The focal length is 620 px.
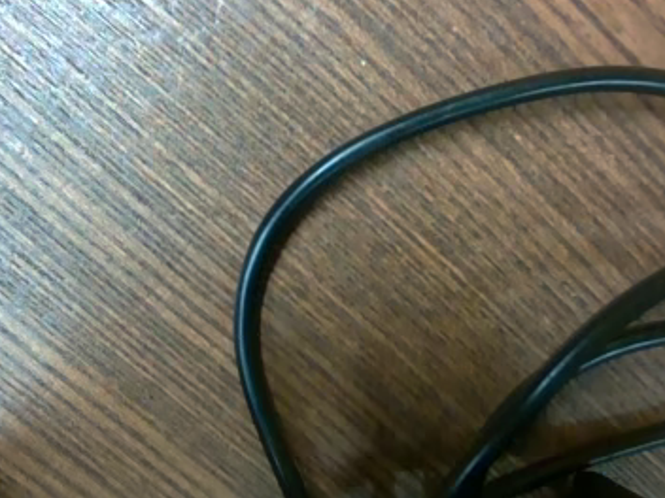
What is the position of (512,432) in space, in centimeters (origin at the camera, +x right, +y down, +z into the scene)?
(2.7, 2.8, 9.4)

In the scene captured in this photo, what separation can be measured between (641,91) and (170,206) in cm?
7.0

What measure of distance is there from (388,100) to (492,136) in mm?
16

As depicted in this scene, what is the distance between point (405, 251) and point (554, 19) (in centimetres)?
4.0

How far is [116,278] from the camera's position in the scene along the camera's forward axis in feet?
0.298

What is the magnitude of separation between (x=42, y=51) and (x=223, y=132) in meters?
0.029

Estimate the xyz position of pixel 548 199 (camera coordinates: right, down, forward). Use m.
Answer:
(0.032, -0.007, 0.097)

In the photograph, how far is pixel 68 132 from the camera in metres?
0.088

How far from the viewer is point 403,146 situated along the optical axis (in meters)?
0.094

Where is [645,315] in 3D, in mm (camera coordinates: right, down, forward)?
(48, 11, 99)

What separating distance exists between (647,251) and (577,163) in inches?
0.70

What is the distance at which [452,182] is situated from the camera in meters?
0.095

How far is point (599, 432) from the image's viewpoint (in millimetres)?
101

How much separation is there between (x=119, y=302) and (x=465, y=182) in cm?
5.6

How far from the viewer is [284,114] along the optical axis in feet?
0.300

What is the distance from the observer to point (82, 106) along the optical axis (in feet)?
0.288

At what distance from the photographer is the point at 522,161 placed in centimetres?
9.6

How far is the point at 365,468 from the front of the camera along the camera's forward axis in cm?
9.7
